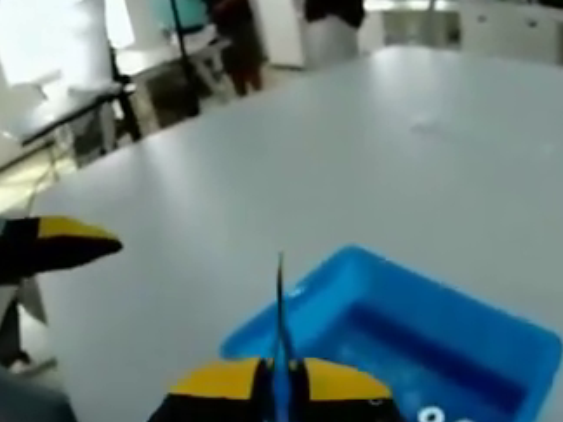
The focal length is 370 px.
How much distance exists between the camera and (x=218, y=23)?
2.161 metres

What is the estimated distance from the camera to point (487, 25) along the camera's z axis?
6.423ft

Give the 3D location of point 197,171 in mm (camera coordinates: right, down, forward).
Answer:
(-128, -60, 551)

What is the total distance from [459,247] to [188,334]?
250mm

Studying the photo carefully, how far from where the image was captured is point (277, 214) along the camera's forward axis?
41.4cm

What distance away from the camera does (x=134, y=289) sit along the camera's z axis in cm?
34.5

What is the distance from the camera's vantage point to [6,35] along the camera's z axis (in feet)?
8.909

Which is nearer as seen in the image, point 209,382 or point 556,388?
point 209,382

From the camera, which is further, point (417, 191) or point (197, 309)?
point (417, 191)

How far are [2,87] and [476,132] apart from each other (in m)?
4.207

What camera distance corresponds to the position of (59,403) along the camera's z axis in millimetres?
229

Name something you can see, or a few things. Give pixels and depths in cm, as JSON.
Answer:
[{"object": "blue container", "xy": [492, 332], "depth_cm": 18.8}]

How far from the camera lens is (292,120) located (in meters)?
0.657

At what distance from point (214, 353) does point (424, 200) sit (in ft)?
0.871

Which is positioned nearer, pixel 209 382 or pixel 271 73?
pixel 209 382

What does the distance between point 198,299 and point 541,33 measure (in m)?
2.456

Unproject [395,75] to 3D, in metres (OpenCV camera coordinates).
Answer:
(0.275, -0.321, 0.815)

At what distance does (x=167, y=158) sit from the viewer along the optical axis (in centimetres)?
61.5
